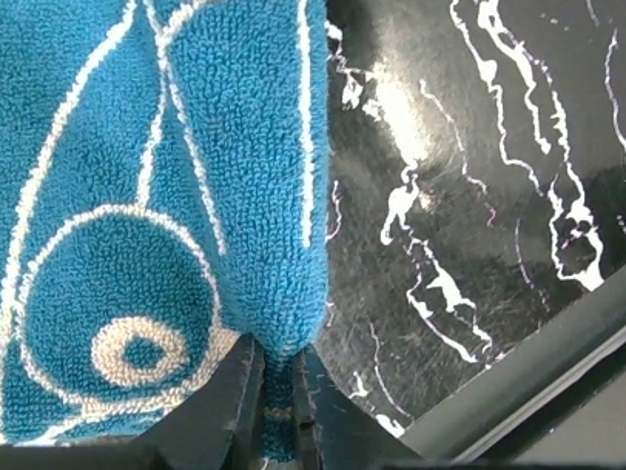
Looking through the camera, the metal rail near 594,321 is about 0.26 m away.
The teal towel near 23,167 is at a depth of 0.15 m.
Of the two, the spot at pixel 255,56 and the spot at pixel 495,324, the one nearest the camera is the spot at pixel 255,56.
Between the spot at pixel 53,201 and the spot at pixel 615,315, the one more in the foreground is the spot at pixel 53,201.
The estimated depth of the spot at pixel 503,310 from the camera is 0.24 m.
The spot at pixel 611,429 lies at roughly 0.27 m from the camera.
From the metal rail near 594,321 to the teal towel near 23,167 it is 0.23 m.
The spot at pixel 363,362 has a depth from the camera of 0.22 m.
